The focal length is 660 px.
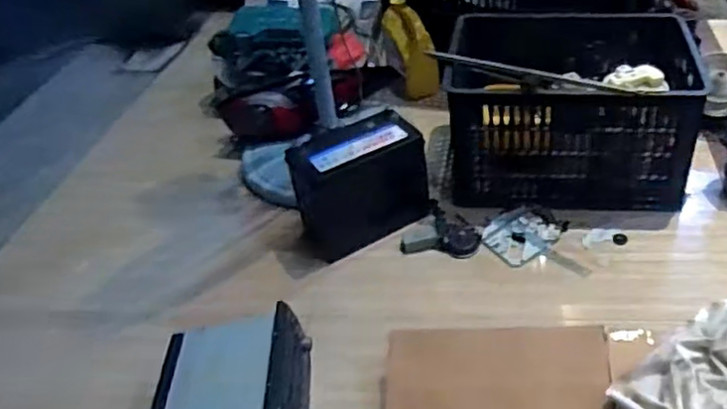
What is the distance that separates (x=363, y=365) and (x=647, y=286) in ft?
1.73

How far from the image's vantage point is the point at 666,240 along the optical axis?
1.22 metres

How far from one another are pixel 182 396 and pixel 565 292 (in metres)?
0.63

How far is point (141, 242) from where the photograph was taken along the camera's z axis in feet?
4.89

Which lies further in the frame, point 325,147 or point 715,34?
point 715,34

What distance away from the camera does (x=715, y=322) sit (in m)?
0.93

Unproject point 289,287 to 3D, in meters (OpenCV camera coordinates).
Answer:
(-0.124, 0.147, 1.259)

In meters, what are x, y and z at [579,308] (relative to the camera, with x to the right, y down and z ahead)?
(0.380, 0.181, 1.111)

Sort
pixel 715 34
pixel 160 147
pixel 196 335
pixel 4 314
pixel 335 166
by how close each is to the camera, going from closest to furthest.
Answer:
pixel 196 335 < pixel 335 166 < pixel 4 314 < pixel 160 147 < pixel 715 34

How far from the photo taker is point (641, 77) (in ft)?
3.86

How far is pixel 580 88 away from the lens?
3.801 ft

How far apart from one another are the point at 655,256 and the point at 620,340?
0.30 m

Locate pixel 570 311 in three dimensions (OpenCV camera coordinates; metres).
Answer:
(0.362, 0.185, 1.106)

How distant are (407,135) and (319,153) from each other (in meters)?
0.17

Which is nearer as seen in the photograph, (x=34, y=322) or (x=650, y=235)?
(x=650, y=235)

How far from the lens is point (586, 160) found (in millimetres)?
1246

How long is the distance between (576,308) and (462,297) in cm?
20.5

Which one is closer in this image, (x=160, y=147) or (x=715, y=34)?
(x=160, y=147)

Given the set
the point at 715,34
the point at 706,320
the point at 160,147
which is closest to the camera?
the point at 706,320

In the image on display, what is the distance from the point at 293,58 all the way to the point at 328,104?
0.750ft

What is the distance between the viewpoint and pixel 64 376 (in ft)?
4.52

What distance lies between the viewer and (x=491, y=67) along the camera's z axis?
1232 millimetres

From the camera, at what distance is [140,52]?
2.22 meters
